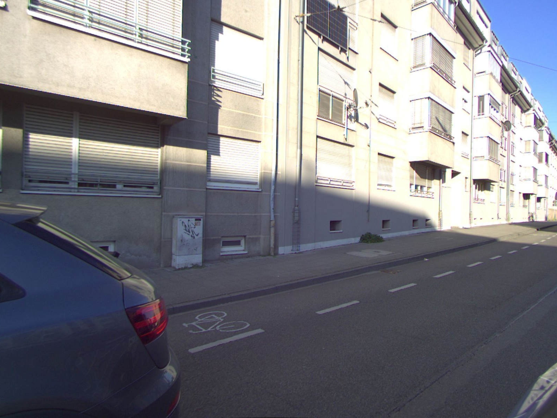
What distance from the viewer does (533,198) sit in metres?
40.8

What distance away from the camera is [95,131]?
22.7 feet

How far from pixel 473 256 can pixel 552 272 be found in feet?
8.52

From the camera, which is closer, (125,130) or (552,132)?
(125,130)

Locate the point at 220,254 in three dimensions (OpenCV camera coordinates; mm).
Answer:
(-1442, 1088, 8583)

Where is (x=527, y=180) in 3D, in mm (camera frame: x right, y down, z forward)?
(26270, -2912, 36907)

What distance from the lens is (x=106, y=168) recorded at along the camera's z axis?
7052 mm

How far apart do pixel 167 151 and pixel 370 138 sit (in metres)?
8.20

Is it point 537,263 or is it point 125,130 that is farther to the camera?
point 537,263

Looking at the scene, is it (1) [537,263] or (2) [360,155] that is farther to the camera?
(2) [360,155]

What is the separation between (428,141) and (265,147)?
919 cm

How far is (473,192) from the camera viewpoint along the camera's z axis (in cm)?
2282

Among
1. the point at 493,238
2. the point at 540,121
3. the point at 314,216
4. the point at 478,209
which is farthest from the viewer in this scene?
the point at 540,121

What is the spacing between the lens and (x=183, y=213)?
7.91 metres

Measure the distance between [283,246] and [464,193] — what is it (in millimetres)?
16617

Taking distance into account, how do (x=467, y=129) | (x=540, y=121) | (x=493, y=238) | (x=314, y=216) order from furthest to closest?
(x=540, y=121)
(x=467, y=129)
(x=493, y=238)
(x=314, y=216)

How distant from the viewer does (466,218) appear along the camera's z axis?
22059mm

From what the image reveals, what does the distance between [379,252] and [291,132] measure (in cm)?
418

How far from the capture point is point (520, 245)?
526 inches

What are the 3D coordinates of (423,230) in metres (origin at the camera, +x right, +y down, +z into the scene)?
(7.00, 1.00, 16.81)

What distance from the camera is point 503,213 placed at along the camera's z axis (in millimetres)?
29808

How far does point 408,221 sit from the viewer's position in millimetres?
15748

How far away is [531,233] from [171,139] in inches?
784
